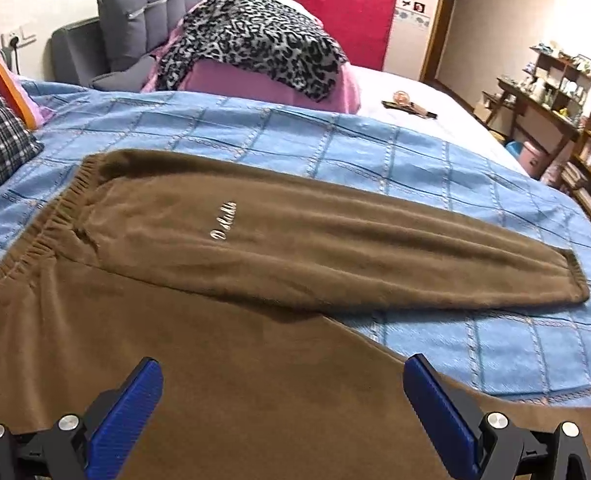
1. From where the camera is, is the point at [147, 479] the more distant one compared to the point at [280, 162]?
No.
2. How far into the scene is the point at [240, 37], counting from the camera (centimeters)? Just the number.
84.8
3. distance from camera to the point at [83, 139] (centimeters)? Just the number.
48.6
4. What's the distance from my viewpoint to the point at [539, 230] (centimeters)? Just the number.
50.5
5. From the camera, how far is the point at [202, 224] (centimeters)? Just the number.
36.1
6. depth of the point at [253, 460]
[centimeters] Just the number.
18.2
